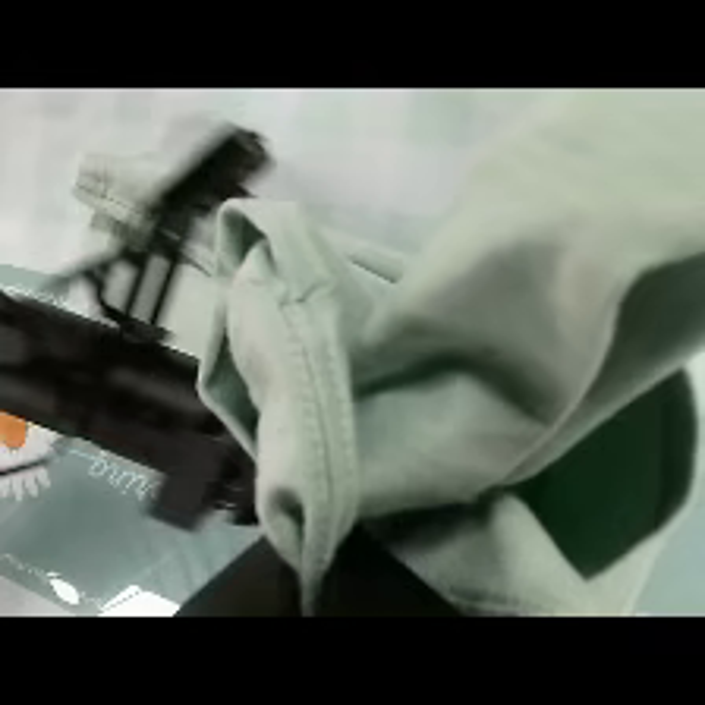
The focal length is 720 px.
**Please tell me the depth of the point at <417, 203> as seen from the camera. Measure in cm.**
42.2cm

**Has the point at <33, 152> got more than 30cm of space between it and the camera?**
Yes

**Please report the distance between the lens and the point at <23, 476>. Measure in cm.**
60.5cm

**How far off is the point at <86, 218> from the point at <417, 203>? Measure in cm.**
27.4cm

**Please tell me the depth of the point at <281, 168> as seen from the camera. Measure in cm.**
47.0cm

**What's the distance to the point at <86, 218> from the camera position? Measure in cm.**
56.1cm

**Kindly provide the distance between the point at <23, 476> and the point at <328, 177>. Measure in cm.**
35.9cm

